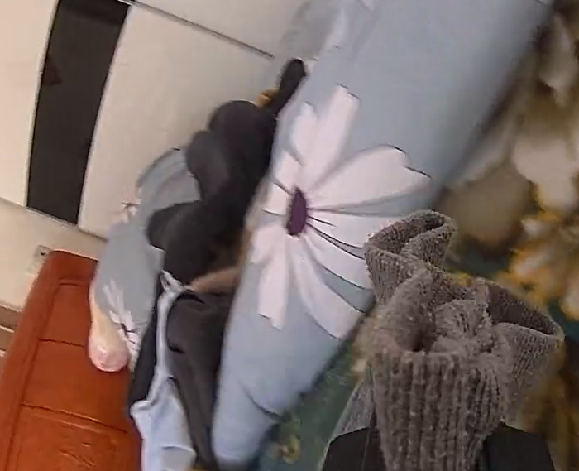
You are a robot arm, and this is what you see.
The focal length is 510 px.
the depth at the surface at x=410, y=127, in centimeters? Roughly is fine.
27 cm
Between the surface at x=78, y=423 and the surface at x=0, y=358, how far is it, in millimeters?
473 mm
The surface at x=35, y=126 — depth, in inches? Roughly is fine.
73 in
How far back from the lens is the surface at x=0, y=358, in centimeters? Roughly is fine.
165 cm
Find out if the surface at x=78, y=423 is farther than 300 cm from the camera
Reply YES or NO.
NO
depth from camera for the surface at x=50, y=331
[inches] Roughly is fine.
66 in
